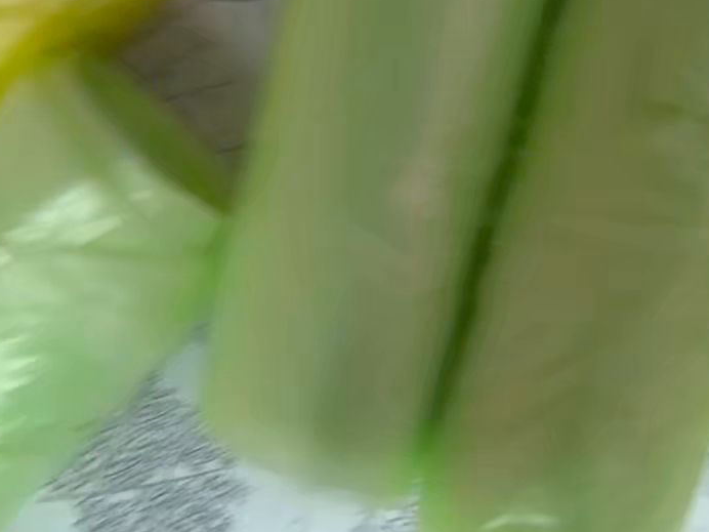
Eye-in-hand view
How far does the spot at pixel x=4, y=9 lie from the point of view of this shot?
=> Looks like 15.3 centimetres.
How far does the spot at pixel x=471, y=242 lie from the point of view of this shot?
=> Looks like 14.1 centimetres.
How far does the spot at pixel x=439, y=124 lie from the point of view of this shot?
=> Looks like 13.7 centimetres.
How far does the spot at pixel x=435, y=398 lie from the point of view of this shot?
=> Looks like 14.1 centimetres.
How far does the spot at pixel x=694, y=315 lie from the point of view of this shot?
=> Looks like 11.8 centimetres.
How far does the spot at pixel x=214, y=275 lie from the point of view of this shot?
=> Looks like 15.5 centimetres.
